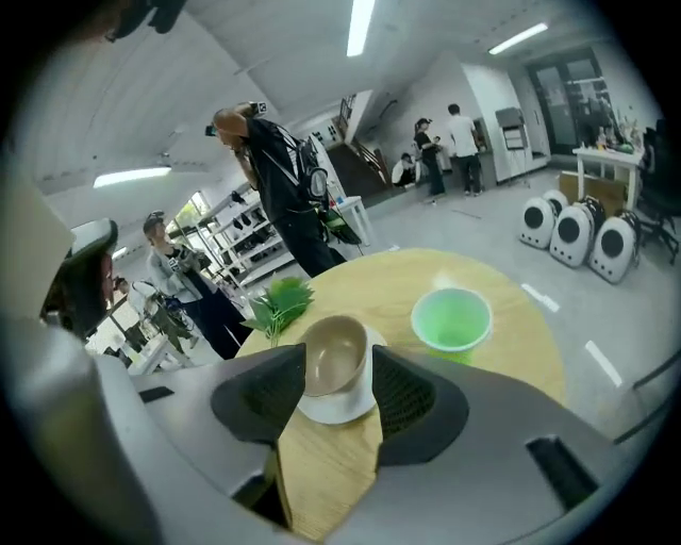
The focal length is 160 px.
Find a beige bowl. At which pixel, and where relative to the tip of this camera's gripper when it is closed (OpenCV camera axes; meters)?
(335,349), offset (-0.001, 0.069, 0.120)

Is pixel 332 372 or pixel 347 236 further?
pixel 347 236

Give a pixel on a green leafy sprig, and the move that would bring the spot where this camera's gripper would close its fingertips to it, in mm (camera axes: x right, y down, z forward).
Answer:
(279, 300), offset (-130, 18, 235)

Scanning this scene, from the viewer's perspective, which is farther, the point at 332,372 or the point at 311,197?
the point at 311,197

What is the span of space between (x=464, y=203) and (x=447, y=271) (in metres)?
2.683

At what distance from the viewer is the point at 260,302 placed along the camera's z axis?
0.339 m

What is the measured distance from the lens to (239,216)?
263.0cm

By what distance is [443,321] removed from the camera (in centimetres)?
16.0

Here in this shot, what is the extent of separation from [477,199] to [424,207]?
0.925m

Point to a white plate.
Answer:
(338, 408)

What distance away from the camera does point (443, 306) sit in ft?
0.505

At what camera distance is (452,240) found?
1.510m

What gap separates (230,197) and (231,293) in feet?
5.863

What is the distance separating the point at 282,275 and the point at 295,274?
39.5cm

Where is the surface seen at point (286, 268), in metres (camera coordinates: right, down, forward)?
(-1.075, 0.000, 3.094)

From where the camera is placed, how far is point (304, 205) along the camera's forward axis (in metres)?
0.882

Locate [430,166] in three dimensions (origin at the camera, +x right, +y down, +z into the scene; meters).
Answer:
(1.686, -1.928, 2.497)

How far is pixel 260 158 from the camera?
0.714 m

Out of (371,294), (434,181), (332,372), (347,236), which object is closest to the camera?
(332,372)

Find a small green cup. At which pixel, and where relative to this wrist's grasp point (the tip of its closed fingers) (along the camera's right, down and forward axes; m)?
(451, 317), offset (0.130, 0.001, 0.047)

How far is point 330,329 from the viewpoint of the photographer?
9.03 inches
